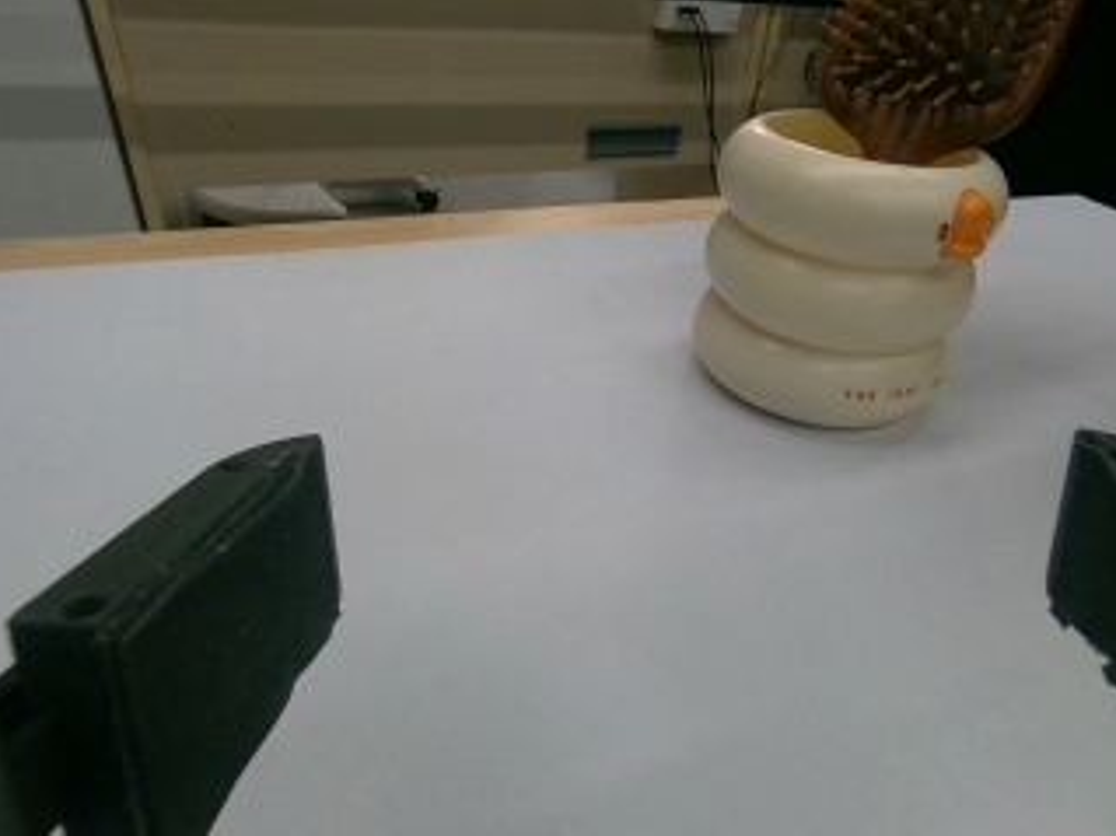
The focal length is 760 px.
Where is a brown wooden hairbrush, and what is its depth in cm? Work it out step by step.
Pixel: (939, 61)
Opposite edges: (823, 80), (1044, 80)
Apparent size = 1044 - 823 = 221 px
Real size: about 7.4 cm
Distance from the camera = focal length * real size / apparent size = 760 * 7.4 / 221 = 25.4 cm
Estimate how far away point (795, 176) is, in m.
0.25
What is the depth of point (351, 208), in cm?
196.1
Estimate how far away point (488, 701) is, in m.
0.18
